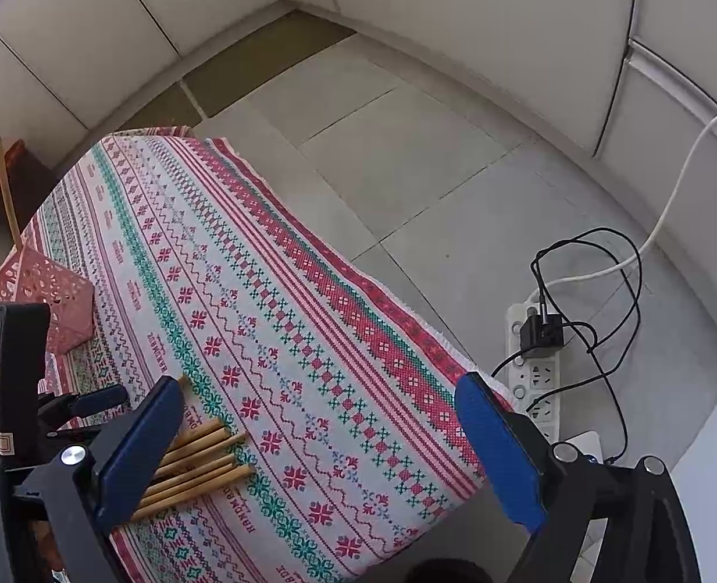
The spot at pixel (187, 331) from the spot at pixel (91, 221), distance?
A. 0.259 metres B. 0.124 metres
A. 0.259 metres
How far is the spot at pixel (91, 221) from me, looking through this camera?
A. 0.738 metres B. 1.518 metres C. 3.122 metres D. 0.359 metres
D. 0.359 metres
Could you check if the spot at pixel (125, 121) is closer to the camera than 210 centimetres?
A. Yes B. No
A. Yes
